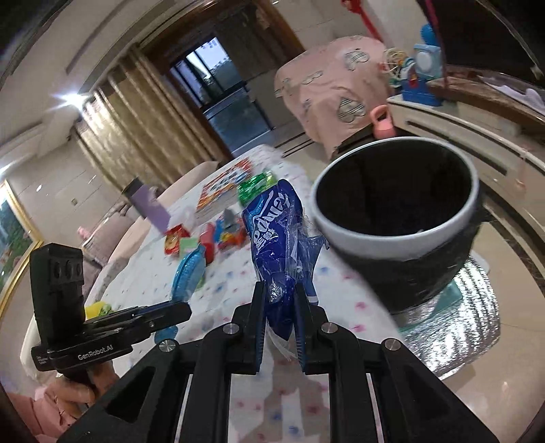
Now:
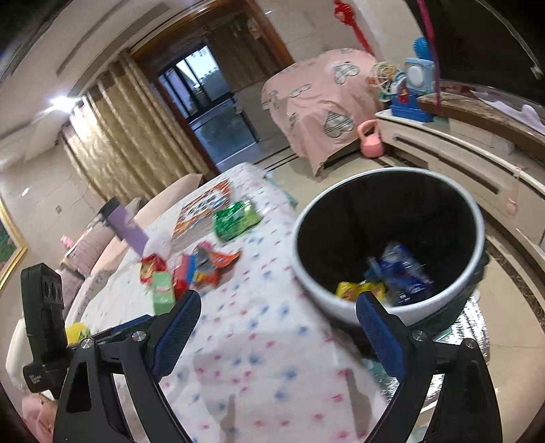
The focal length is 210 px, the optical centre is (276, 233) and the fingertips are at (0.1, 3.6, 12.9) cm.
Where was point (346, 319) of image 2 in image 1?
[360, 252]
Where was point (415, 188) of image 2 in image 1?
[423, 155]
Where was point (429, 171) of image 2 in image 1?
[435, 141]
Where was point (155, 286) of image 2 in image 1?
[183, 248]
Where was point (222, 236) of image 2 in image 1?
[246, 203]
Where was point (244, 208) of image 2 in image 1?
[266, 178]
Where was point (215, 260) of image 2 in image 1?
[240, 224]
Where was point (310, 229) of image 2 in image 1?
[327, 186]
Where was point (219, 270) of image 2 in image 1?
[244, 231]
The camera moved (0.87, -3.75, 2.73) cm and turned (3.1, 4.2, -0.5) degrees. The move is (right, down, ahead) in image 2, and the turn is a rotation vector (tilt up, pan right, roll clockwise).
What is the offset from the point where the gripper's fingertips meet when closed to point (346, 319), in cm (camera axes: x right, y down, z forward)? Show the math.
Same point in image 1: (360, 252)
Lens distortion: too large to triangulate
Estimated depth ≈ 14.0 cm
Right of the camera ≈ 5.3 cm
Down from the camera ≈ 6.4 cm
Offset = (right, down, depth) - fingertips = (5.3, 6.4, 14.0) - (0.1, 3.6, 12.9) = (5.2, 2.8, 1.1) cm
Between the fingers? no
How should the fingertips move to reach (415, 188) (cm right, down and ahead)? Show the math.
Same point in image 1: (423, 155)
Lens distortion: too large to triangulate
Estimated depth ≈ 20.7 cm
Right of the camera ≈ 16.8 cm
Down from the camera ≈ -5.4 cm
Offset = (right, down, depth) - fingertips = (16.8, -5.4, 20.7) - (0.1, 3.6, 12.9) = (16.7, -9.0, 7.8) cm
Between the fingers? no
